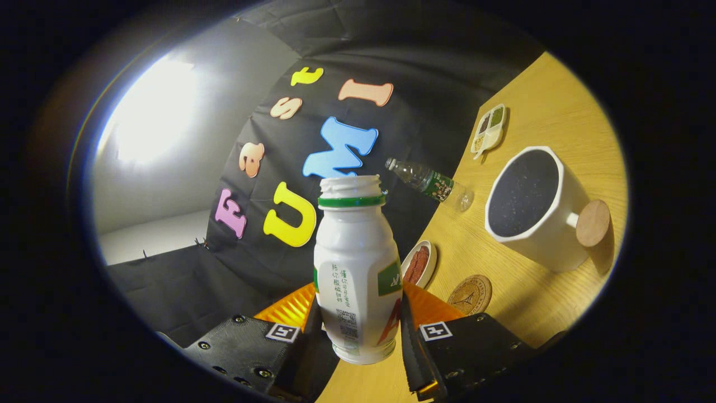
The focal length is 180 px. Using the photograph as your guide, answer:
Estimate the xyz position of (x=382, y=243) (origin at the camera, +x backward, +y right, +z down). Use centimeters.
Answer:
(-9.2, 0.9, 2.0)

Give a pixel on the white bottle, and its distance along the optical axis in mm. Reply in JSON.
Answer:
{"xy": [356, 268], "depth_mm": 85}

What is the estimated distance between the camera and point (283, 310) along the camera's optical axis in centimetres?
8.3

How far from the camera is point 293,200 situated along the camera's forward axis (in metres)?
0.825

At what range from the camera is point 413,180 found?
399 mm

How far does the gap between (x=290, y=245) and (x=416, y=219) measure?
24.31 inches

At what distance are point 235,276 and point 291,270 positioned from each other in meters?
0.474

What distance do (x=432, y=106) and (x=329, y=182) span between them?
78.9 centimetres

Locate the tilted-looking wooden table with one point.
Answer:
[537, 302]

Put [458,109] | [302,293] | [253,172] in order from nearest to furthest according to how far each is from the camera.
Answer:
[302,293], [458,109], [253,172]

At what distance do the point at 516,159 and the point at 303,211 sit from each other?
823 mm

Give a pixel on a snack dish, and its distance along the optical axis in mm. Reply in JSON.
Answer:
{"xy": [418, 264], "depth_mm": 403}

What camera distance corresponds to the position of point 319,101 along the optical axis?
2.387 ft

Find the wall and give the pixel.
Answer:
(216, 97)

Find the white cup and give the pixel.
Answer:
[537,208]

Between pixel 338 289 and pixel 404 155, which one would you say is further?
pixel 404 155

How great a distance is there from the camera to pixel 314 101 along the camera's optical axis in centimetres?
73.1

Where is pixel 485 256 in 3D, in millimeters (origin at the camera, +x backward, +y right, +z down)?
(-224, 181, 82)

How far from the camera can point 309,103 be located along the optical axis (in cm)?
73.8

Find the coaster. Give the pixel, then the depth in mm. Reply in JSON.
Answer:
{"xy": [470, 294], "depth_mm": 197}

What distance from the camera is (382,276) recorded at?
8.9 cm

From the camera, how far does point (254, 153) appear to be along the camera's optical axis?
83.5cm
